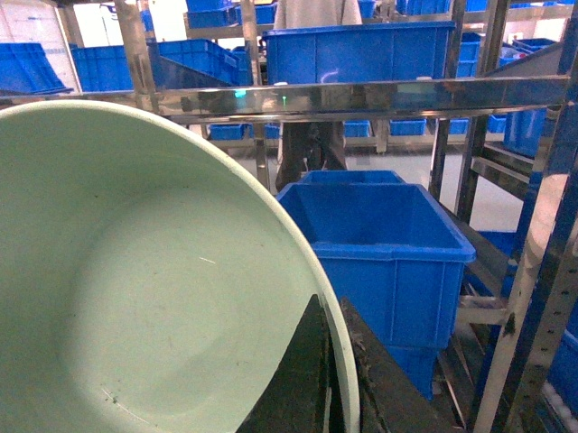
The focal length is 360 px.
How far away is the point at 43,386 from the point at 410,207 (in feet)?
2.991

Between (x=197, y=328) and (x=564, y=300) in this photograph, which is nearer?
(x=197, y=328)

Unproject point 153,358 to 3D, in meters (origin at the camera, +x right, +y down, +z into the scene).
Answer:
(-0.048, 0.044, 0.121)

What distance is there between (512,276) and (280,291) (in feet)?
2.290

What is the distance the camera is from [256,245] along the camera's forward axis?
0.102 metres

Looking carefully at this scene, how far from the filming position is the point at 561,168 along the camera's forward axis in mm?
568

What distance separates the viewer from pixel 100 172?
0.100 metres

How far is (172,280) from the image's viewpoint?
0.117m

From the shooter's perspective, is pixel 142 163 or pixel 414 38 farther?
pixel 414 38

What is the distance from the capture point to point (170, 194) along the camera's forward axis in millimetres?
108

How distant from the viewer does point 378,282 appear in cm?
54.5

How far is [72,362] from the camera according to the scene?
0.122 metres

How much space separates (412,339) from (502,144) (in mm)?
799

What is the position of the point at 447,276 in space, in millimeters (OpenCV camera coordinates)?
(219, 73, 529)

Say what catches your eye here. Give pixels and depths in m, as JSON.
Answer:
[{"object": "green bowl", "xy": [136, 289], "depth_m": 0.119}]

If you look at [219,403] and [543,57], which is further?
[543,57]

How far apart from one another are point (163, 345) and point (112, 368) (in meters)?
0.020

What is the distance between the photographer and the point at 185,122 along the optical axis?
0.647 m
